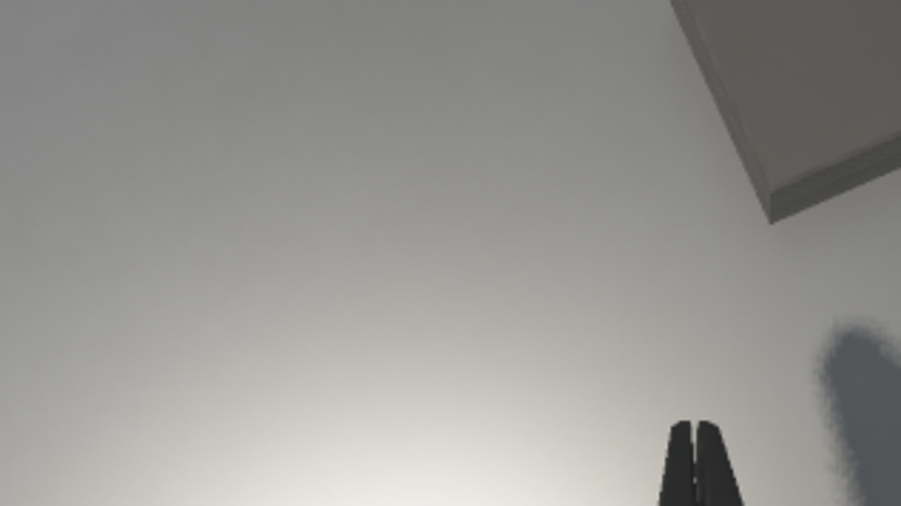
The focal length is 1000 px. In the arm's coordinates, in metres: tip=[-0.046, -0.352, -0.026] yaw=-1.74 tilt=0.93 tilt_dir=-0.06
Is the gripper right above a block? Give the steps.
Block: pixel (848, 24)
Where the gripper would land if lowered vertically: (712, 441)
Offset right in the picture ≈ 0.024 m
Offset up in the picture ≈ 0.068 m
Picture right, in the arm's axes = (cos(yaw), sin(yaw)) = (cos(-1.74), sin(-1.74)) = (-0.168, -0.986)
Picture up, in the arm's axes = (-sin(yaw), cos(yaw)) = (0.986, -0.168)
Move = offset right · picture right + offset up · picture up = 0.024 · (-0.168, -0.986) + 0.068 · (0.986, -0.168) = (0.063, -0.035) m
Goal = tip + move = (-0.046, -0.352) + (0.063, -0.035) = (0.017, -0.387) m
Length of the move = √(0.063² + (-0.035)²) = 0.072 m
Lined up (within 0.02 m)? 0.072 ≥ 0.02, so no
